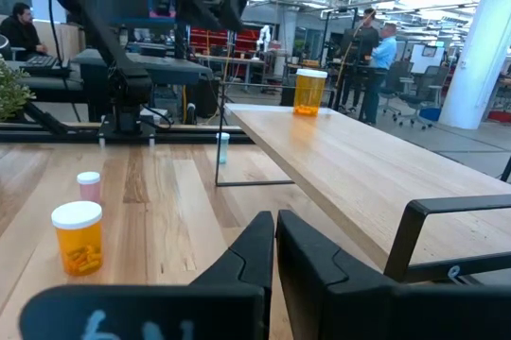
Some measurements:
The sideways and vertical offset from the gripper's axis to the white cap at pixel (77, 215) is 17.5 centimeters to the left and 9.0 centimeters down.
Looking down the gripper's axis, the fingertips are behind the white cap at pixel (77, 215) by 16.9 centimeters.
